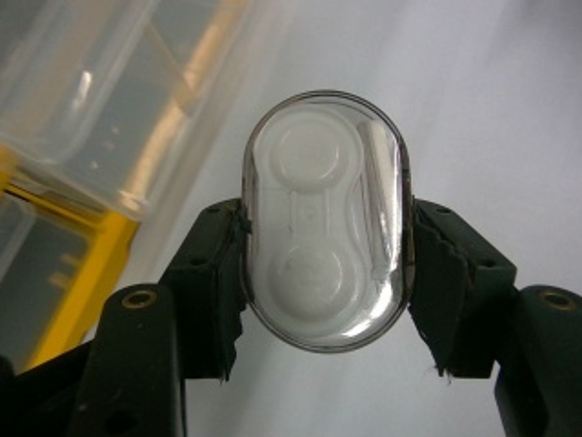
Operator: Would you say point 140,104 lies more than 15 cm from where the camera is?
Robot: Yes
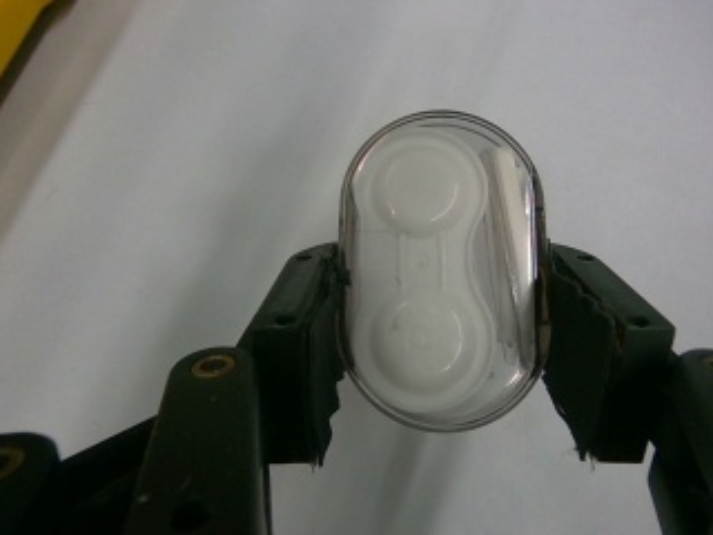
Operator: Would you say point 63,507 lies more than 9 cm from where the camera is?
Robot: No
